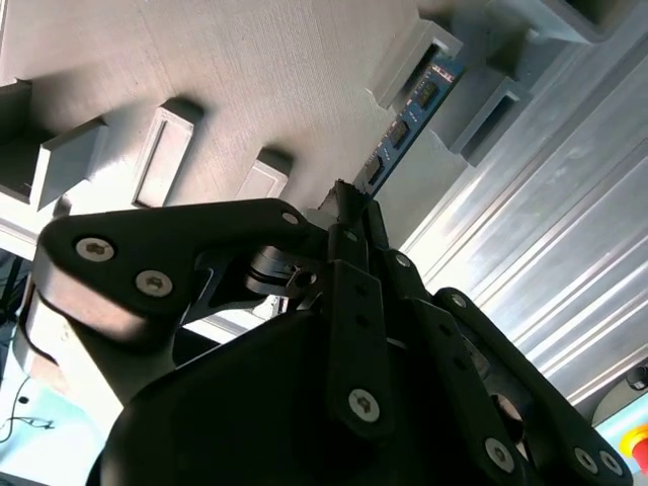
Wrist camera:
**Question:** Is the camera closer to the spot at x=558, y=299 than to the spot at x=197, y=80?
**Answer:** no

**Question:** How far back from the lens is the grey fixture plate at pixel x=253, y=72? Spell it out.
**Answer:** seventeen centimetres

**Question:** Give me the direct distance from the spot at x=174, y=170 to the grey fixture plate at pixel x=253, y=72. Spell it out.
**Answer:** six centimetres

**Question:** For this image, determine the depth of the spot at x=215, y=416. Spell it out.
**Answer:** six centimetres

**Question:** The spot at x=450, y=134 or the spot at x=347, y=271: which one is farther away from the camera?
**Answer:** the spot at x=450, y=134

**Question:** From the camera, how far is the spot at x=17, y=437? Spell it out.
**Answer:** one hundred fifty-eight centimetres

